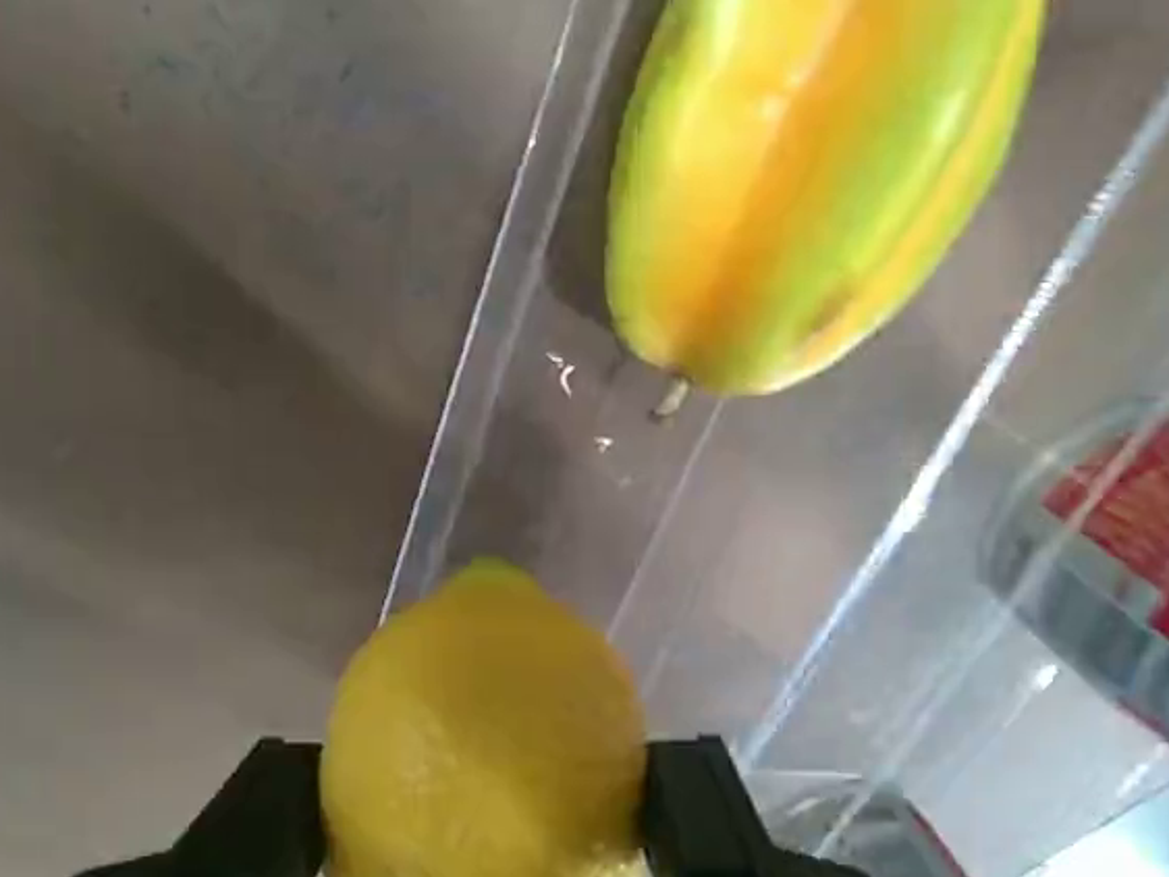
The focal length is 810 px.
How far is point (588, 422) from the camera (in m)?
0.215
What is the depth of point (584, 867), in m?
0.121
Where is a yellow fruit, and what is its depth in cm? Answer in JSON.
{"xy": [484, 757], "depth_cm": 12.0}
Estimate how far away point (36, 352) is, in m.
0.173
